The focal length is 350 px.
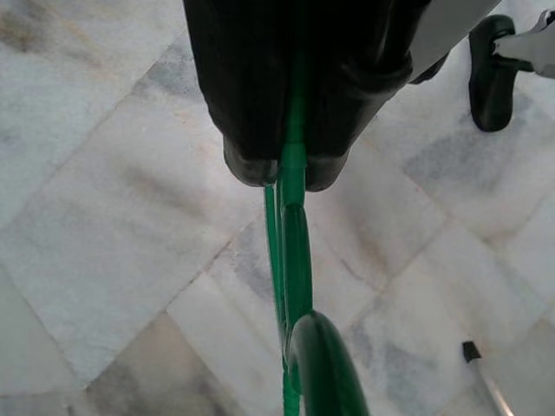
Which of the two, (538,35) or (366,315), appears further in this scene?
(366,315)

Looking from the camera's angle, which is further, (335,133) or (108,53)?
(108,53)

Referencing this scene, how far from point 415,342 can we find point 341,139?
71.0 cm

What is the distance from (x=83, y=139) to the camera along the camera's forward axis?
0.650 metres

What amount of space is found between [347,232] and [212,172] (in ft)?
0.903

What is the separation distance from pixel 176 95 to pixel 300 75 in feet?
2.072

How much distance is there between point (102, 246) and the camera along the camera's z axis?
2.193ft

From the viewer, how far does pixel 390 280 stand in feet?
2.170

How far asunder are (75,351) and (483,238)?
2.714ft

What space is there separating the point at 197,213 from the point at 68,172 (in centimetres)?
26.0

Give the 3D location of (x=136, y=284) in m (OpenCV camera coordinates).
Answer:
(-0.273, 0.139, 0.670)

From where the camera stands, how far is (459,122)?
631 millimetres

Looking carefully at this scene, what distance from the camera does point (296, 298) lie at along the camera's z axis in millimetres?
72

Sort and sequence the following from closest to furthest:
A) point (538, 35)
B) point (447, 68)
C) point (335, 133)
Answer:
point (335, 133)
point (538, 35)
point (447, 68)

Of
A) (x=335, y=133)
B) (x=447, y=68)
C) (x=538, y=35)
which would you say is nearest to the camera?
(x=335, y=133)

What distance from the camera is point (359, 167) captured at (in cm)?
64.1

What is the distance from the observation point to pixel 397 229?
65.2cm

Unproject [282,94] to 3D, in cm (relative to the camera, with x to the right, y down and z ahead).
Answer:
(0.1, -2.1, 6.2)

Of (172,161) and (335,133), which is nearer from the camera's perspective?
(335,133)

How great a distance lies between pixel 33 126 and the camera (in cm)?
65.3

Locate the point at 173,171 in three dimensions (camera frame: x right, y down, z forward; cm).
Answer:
(-19.3, -7.8, 64.8)

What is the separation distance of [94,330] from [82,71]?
0.496m

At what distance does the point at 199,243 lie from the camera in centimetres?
66.0
